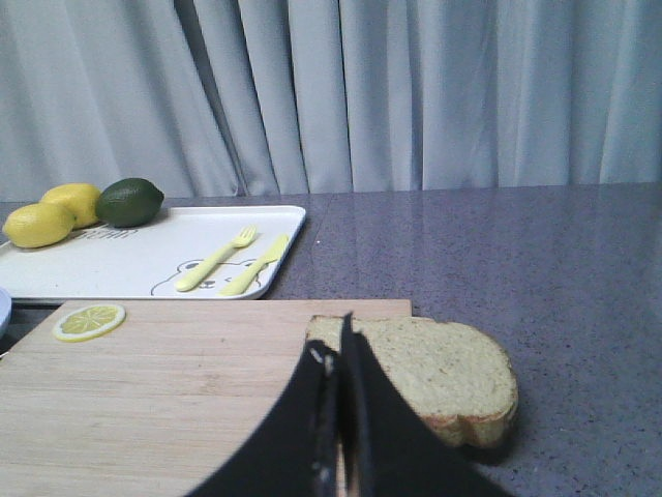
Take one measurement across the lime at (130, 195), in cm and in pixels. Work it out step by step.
Actual size ≈ 6.5 cm
Edges: (130, 178), (130, 226)
Apparent size = 226 - 178 = 48 px
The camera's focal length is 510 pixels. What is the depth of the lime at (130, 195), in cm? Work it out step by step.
Distance = focal length × actual size / apparent size = 510 × 6.5 / 48 = 69.1 cm
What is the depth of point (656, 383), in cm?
35.1
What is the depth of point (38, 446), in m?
0.32
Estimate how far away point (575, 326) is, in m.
0.42
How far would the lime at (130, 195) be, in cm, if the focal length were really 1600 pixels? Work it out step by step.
Distance = focal length × actual size / apparent size = 1600 × 6.5 / 48 = 216.7 cm
